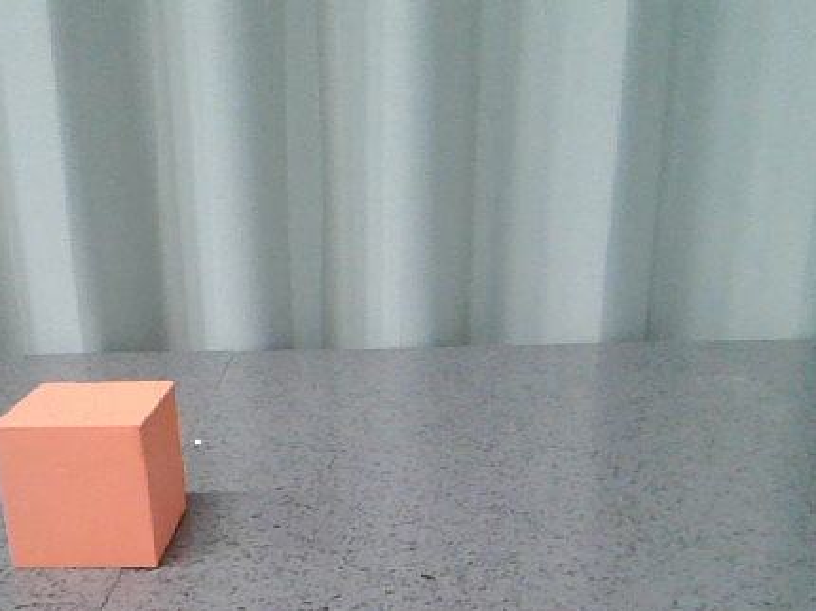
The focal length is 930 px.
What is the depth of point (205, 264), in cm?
70.1
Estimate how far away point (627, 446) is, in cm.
49.0
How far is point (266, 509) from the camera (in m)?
0.43
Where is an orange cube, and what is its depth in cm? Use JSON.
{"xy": [86, 473], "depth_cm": 37.0}
